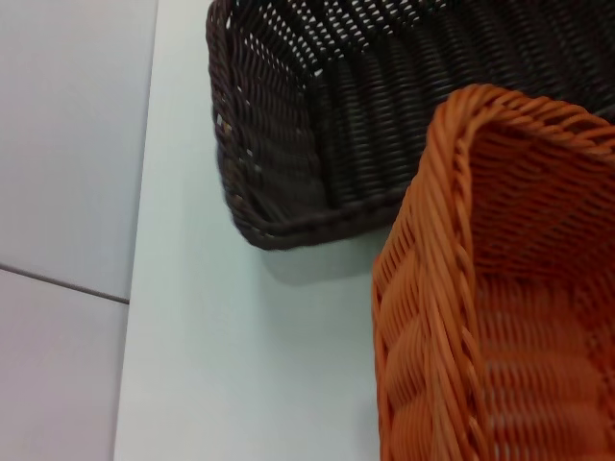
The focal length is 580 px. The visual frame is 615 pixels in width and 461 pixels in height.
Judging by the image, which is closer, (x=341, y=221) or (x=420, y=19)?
(x=341, y=221)

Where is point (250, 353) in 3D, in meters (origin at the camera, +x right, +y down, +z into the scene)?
(-0.036, 0.086, 0.416)

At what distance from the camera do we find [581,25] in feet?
1.338

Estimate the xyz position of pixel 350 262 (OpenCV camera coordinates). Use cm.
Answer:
(3.4, 2.1, 40.5)

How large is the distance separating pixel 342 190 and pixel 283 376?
138mm

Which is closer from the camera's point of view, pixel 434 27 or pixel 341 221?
pixel 341 221

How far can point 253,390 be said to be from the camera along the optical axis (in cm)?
40.5

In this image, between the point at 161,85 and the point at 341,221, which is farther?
the point at 161,85

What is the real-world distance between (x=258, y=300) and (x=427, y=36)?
0.772 feet

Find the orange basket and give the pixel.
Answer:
(500, 289)

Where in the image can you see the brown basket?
[317,126]

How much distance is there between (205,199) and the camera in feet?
1.564

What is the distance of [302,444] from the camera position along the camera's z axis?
0.376m

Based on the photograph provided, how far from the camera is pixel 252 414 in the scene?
1.308ft

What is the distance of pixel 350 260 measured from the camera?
1.329 feet

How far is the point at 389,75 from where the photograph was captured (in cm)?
44.6

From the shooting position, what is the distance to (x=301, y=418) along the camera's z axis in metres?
0.382

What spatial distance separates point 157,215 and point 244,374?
0.522 ft

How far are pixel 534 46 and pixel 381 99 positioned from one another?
0.364 ft
